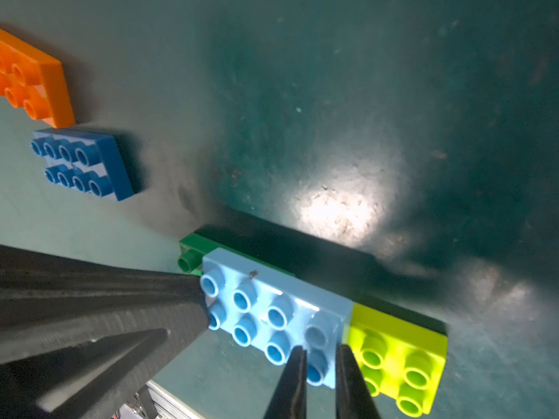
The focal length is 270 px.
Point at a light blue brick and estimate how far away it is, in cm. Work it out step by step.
Pixel: (277, 312)
Edge pixels: (202, 289), (337, 344)
Size in pixels = sqrt((337 - 202)**2 + (344 - 289)**2) = 146 px
Physical size ~ 5.7 cm
Distance = focal length * physical size / size in pixels = 270 * 5.7 / 146 = 10.5 cm
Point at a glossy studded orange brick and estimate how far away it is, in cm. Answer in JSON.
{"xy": [23, 75], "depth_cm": 13.4}
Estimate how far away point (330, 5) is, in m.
0.078
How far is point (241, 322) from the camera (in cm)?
10.9
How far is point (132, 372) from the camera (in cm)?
10.6
